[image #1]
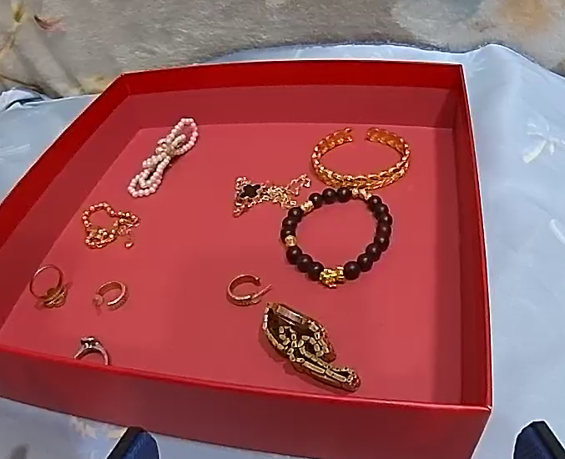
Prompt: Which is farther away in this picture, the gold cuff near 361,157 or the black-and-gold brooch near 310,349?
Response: Farther: the gold cuff

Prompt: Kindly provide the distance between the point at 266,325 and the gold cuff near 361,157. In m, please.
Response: About 0.144 meters, straight-line.

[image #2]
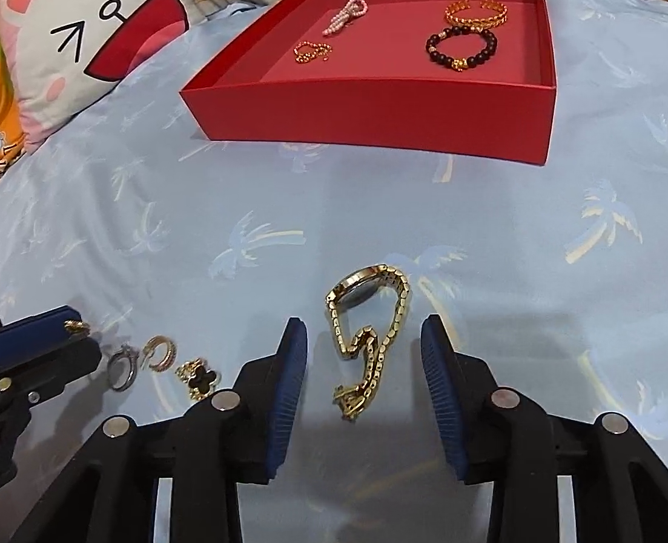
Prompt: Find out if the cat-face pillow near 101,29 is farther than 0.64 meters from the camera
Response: No.

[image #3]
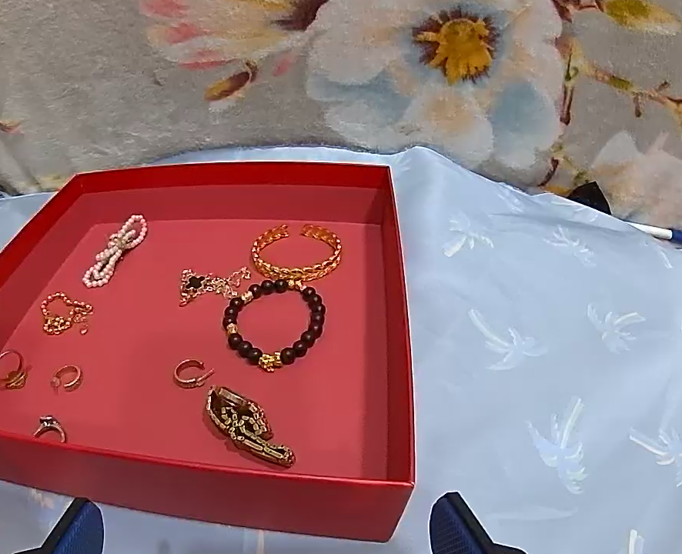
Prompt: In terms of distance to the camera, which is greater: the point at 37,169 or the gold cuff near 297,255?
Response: The point at 37,169 is further.

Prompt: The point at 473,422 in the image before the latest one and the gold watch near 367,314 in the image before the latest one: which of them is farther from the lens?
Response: I think the gold watch near 367,314 in the image before the latest one.

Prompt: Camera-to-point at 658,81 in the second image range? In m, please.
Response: I'd estimate 0.173 meters.

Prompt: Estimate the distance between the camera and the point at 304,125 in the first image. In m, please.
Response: 0.354 meters from the camera.

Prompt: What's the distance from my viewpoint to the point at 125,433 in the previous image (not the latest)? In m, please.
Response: The point at 125,433 in the previous image (not the latest) sits about 0.068 meters away.

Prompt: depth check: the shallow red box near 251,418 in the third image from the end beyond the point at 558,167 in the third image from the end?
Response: No.

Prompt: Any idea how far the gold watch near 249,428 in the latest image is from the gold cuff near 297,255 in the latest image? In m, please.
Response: Best guess: 0.147 meters.

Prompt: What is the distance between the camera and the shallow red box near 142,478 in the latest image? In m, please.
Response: About 0.148 meters from the camera.

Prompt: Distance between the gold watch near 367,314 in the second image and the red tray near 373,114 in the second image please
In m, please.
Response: Around 0.108 meters, point to point.

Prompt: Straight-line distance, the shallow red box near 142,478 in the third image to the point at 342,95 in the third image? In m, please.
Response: Straight line: 0.354 meters.

